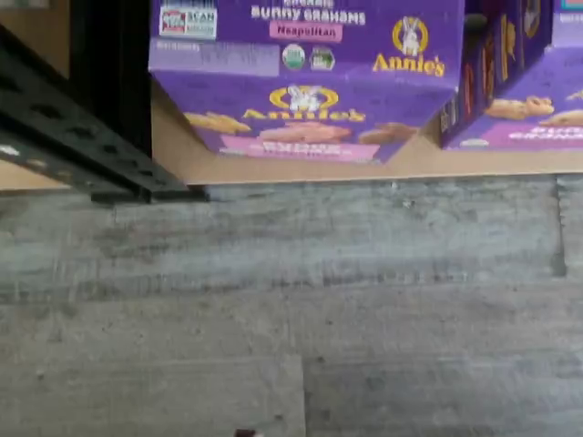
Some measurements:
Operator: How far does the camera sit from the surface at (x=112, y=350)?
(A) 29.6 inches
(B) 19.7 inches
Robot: B
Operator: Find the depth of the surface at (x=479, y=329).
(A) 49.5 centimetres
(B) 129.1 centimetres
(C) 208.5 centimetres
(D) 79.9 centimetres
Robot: A
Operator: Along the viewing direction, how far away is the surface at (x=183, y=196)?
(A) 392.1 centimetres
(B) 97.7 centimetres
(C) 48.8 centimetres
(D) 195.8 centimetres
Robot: C
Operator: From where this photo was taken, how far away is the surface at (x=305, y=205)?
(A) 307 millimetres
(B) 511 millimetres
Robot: B
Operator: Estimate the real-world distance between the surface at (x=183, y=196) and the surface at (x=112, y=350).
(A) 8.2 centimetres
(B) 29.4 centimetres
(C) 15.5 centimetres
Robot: C
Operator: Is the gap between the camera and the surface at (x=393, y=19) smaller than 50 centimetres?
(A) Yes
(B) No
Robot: A
